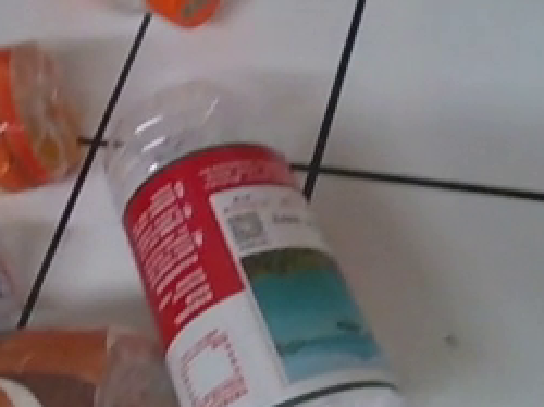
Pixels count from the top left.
> Camera-to-label at (260, 323) range?
Somewhere near 244 mm.
> Is the width of the label at (260, 323) above 23 mm?
Yes.
